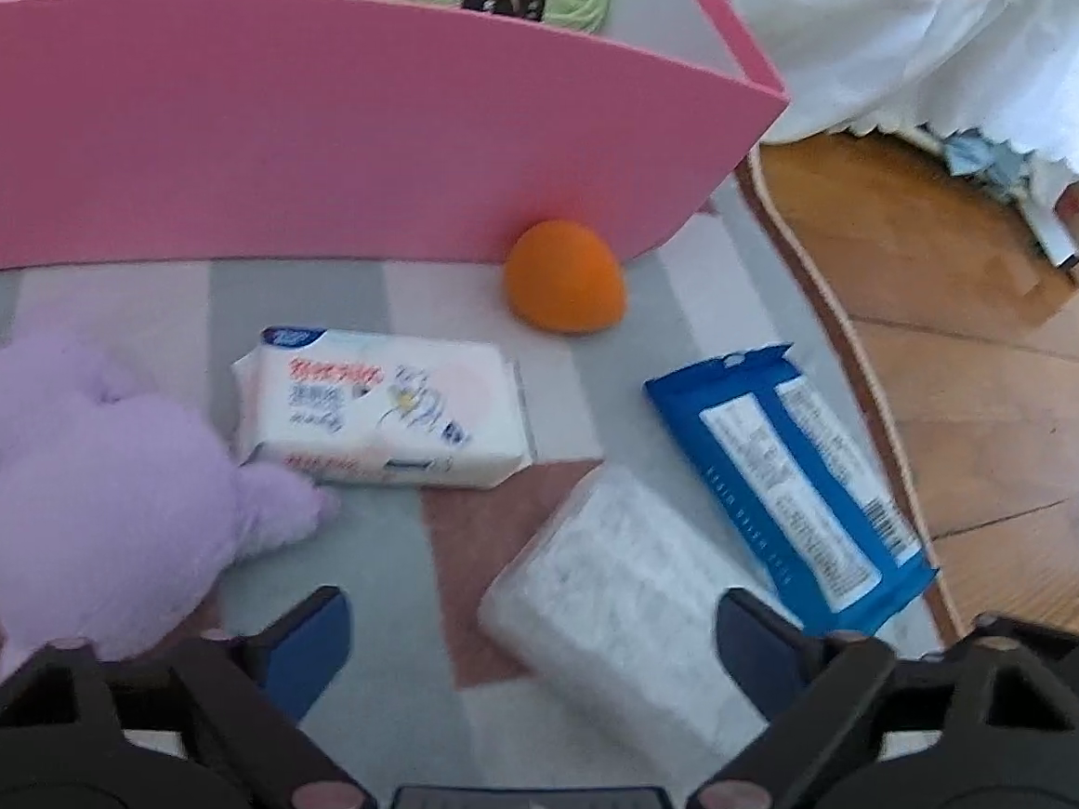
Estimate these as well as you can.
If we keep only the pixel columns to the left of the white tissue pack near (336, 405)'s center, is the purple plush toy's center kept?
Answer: Yes
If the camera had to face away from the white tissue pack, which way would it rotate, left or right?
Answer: Right
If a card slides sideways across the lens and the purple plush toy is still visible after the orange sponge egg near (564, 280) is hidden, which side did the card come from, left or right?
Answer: Right
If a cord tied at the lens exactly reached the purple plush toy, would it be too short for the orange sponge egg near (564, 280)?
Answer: Yes
